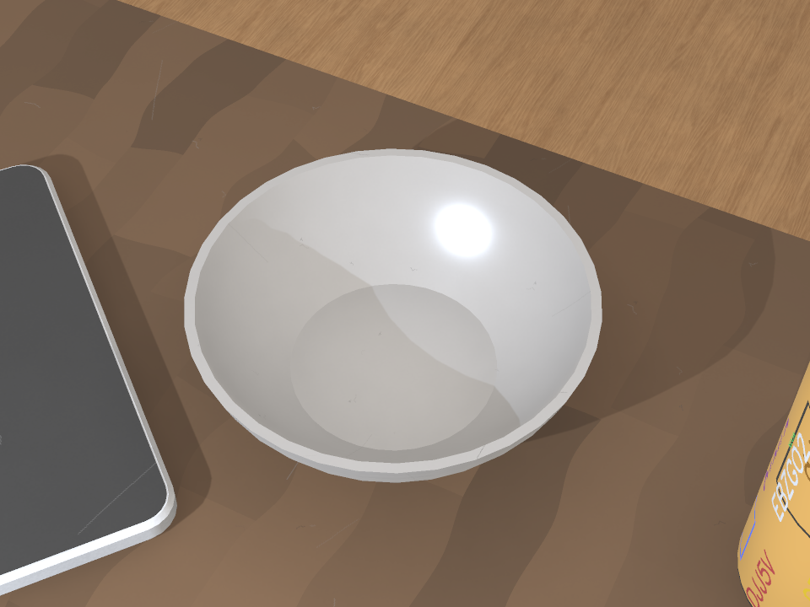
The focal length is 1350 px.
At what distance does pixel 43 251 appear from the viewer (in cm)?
43.2

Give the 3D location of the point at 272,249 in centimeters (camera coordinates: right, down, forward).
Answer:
(-4.1, -1.7, 41.7)

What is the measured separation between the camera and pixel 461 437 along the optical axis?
0.390 meters

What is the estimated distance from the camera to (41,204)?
17.54 inches

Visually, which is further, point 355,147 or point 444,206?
point 355,147

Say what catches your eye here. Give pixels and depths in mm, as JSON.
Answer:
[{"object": "bowl", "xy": [392, 314], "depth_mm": 422}]

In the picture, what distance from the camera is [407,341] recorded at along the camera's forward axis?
0.415 m

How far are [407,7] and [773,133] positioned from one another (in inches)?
20.84

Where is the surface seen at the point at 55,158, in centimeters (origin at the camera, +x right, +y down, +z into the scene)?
(-12.2, -5.1, 47.1)

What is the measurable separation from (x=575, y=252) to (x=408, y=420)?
0.070 metres

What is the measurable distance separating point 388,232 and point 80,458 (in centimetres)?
11.9

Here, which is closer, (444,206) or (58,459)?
(58,459)

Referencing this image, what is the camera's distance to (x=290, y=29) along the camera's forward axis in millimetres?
1844

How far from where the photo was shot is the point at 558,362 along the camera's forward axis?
389 millimetres

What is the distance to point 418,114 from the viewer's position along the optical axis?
0.485 metres

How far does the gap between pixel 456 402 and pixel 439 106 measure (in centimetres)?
137.7

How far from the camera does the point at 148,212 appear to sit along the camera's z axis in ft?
1.491

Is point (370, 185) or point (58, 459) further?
point (370, 185)
